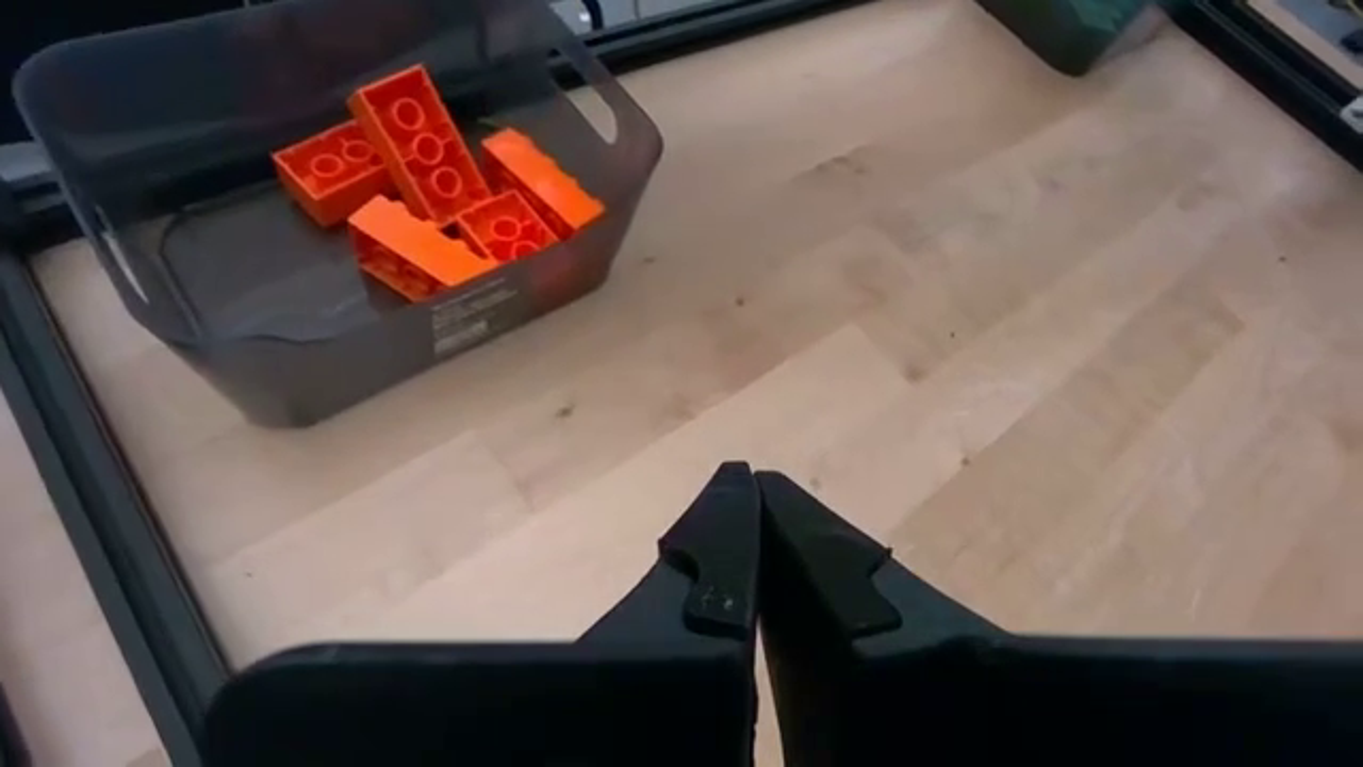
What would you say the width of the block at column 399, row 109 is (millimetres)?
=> Probably around 36 millimetres.
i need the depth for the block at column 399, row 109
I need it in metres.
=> The block at column 399, row 109 sits about 0.305 metres away.
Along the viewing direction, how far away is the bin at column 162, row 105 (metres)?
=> The bin at column 162, row 105 sits about 0.276 metres away.
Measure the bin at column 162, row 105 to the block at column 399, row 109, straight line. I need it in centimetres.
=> Somewhere around 9.0 centimetres.
